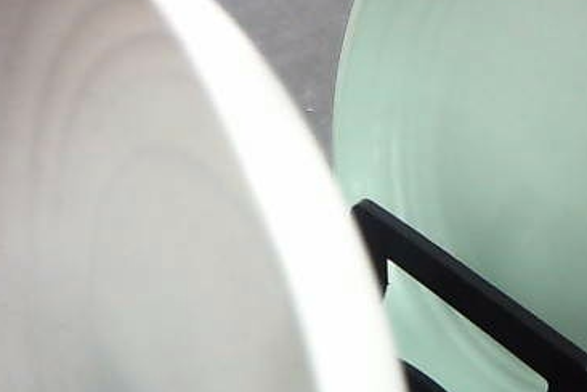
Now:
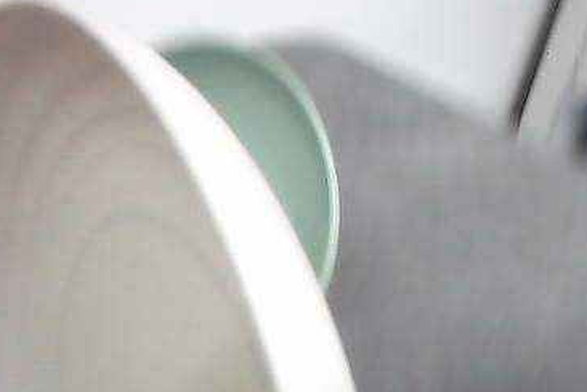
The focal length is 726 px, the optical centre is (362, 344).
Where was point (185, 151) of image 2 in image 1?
moved
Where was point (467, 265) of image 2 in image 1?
out of view
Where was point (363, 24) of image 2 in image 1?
out of view
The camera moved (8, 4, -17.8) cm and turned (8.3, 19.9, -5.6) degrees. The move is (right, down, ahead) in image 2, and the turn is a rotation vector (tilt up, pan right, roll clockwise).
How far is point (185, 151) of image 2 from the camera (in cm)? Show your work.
Match in image 1: it moved, so can't triangulate
Depth ≈ 8.8 cm
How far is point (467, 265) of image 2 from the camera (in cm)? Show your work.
Match in image 1: out of view, so can't triangulate
Depth ≈ 65.1 cm
